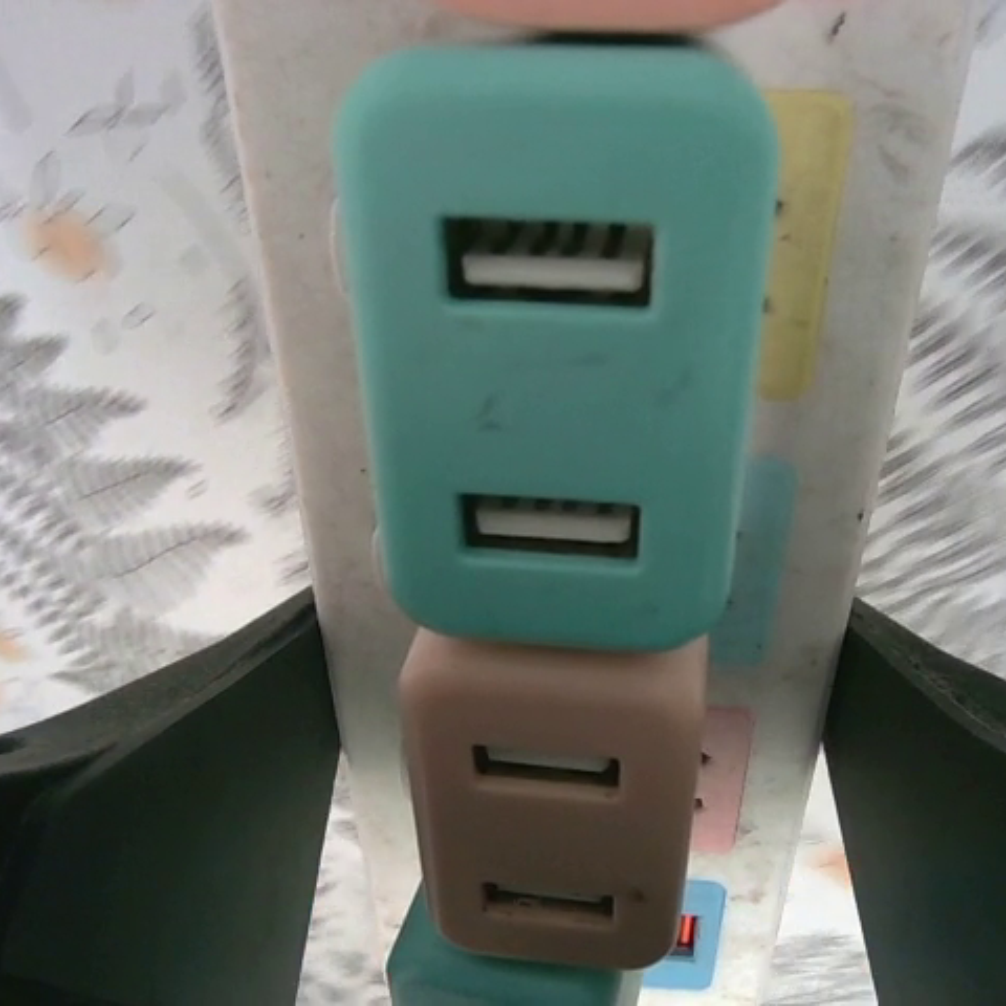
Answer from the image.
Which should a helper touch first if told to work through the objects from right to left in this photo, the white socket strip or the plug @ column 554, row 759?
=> The white socket strip.
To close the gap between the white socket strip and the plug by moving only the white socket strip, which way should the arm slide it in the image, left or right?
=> Left.
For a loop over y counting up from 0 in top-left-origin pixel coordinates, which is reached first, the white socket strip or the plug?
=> The white socket strip.
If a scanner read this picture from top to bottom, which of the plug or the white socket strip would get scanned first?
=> The white socket strip.
